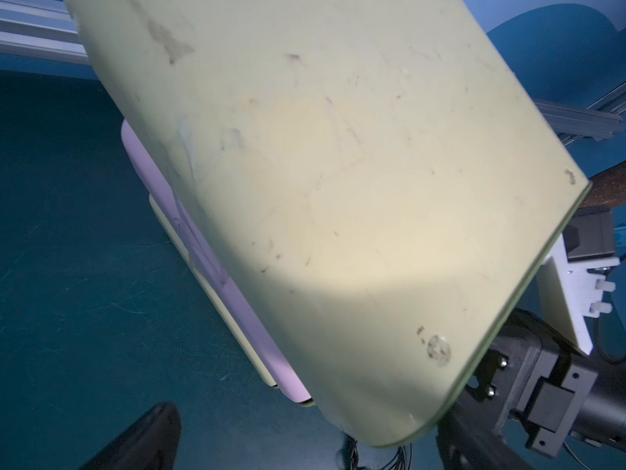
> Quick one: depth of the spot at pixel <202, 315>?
about 26.8 cm
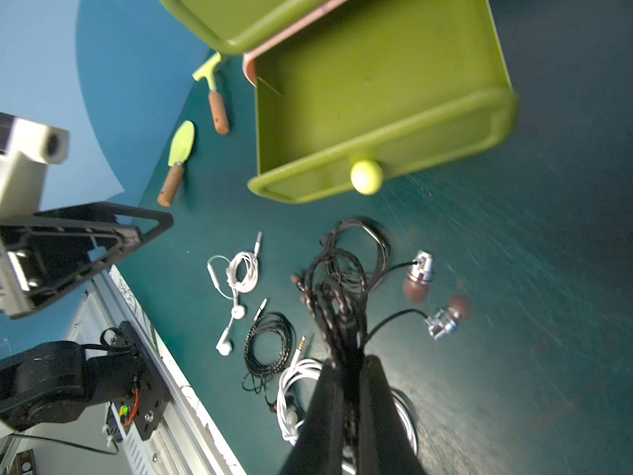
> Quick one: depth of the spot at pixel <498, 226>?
about 22.6 cm
